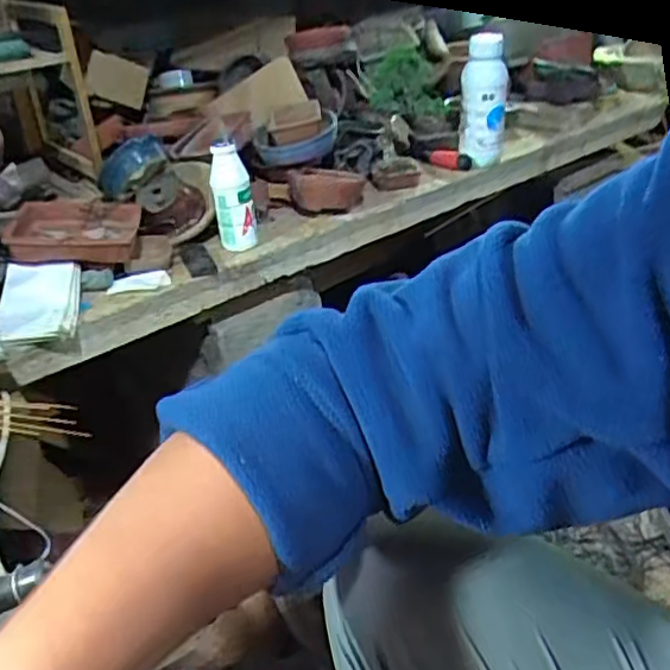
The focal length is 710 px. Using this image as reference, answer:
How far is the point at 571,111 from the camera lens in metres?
1.239

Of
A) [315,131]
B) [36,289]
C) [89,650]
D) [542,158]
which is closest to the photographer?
[89,650]

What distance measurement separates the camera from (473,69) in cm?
101.3

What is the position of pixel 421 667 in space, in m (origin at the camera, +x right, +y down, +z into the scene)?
(0.049, 0.188, 0.402)

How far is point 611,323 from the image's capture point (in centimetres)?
28.4

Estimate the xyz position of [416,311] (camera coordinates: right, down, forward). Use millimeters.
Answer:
(39, -11, 340)

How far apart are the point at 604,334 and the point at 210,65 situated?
126.2 cm

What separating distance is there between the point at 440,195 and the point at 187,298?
43.2 centimetres

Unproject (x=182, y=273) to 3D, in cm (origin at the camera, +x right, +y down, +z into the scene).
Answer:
(-19.0, -7.6, 87.9)

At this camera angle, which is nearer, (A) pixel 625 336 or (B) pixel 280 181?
(A) pixel 625 336

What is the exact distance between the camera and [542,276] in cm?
31.1

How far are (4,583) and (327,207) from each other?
0.658m

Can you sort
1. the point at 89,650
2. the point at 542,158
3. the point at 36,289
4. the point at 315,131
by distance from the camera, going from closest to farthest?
1. the point at 89,650
2. the point at 36,289
3. the point at 315,131
4. the point at 542,158

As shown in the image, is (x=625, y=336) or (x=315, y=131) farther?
(x=315, y=131)

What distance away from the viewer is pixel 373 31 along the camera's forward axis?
1.254 meters

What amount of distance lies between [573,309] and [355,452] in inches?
4.57

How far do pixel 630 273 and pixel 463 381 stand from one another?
0.082 m

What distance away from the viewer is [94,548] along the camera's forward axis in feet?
0.927

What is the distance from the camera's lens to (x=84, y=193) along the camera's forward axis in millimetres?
985

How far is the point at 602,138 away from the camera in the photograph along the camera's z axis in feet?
4.217

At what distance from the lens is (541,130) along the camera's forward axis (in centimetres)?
122.4

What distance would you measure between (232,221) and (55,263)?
8.65 inches
